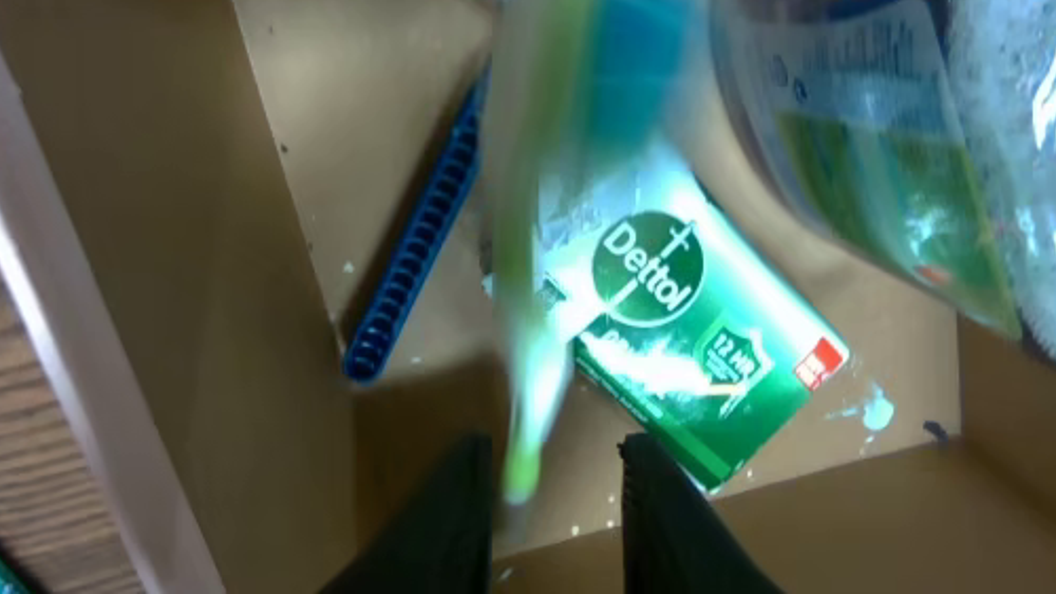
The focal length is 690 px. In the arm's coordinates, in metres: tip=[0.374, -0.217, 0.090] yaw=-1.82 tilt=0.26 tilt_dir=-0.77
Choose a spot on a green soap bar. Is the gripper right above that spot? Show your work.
Green soap bar: pixel (708, 343)
Going straight down, the gripper lands at: (518, 286)
Offset right in the picture: about 0.047 m
Offset up in the picture: about -0.014 m
Picture right, in the arm's axes = (cos(yaw), sin(yaw)) = (cos(-1.82), sin(-1.82)) = (-0.247, -0.969)
Picture up, in the arm's axes = (-sin(yaw), cos(yaw)) = (0.969, -0.247)
Move = offset right * picture right + offset up * picture up = 0.047 * (-0.247, -0.969) + (-0.014) * (0.969, -0.247) = (-0.025, -0.042) m
Goal = tip + move = (0.374, -0.217) + (-0.025, -0.042) = (0.349, -0.259) m
Length of the move = sqrt((-0.025)^2 + (-0.042)^2) = 0.049 m
Lined up (within 0.02 m)? 0.049 >= 0.02, so no
